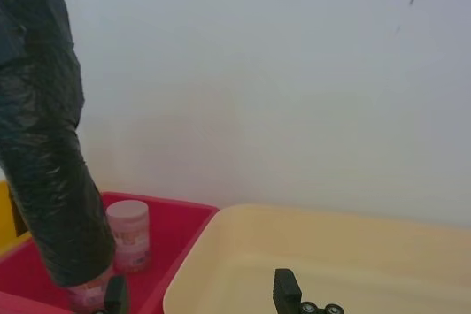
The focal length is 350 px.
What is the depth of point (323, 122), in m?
0.420
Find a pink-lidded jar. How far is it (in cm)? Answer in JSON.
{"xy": [127, 215], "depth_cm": 39.7}
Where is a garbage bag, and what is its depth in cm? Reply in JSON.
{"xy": [25, 103], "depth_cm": 16.6}
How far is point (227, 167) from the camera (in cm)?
48.5
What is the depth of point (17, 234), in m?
0.481
